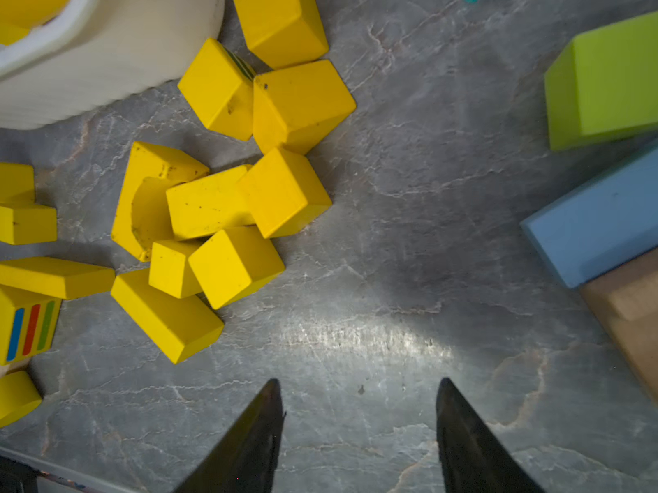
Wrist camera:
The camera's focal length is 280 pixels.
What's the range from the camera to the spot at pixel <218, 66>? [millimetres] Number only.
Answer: 135
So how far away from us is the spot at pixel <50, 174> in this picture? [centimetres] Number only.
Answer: 24.5
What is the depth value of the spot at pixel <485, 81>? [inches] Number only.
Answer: 4.5
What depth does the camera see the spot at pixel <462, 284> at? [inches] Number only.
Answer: 5.1
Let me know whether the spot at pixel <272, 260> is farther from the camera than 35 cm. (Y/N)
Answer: N
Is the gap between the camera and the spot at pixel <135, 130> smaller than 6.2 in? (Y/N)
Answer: N
